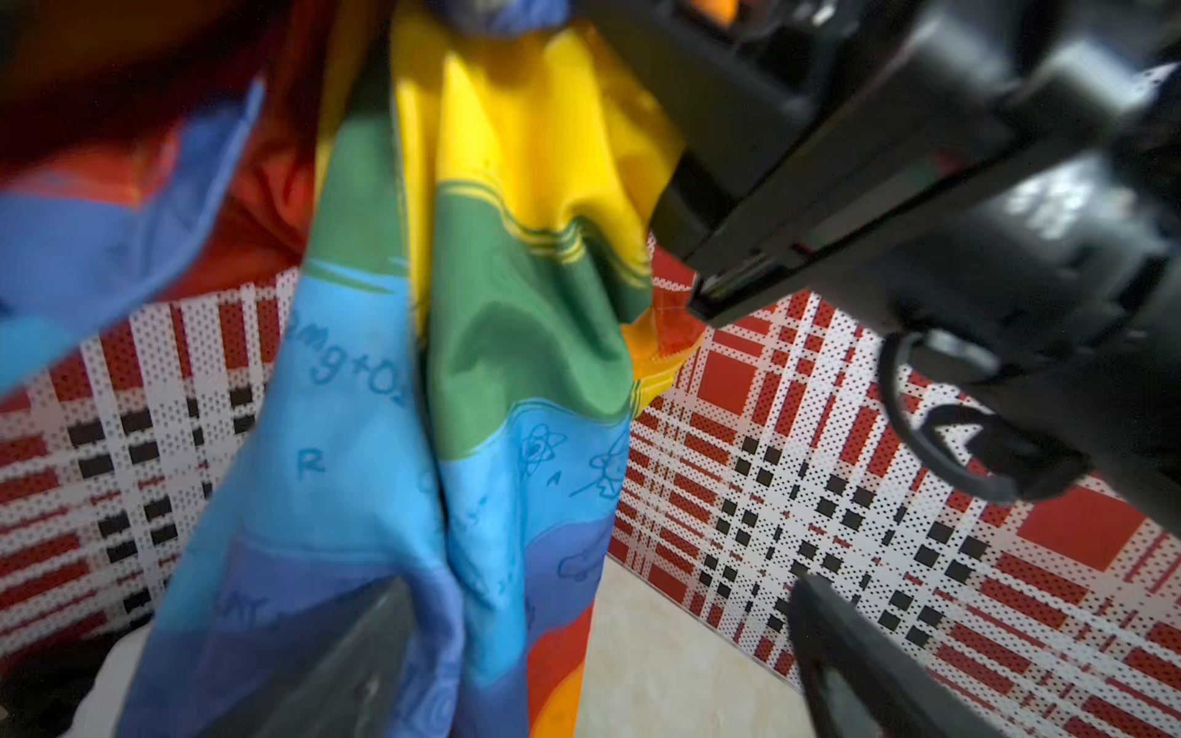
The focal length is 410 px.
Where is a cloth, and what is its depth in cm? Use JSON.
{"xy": [473, 244], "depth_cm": 7.6}
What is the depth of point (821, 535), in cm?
54.6
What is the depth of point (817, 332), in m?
0.50
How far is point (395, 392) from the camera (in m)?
0.08
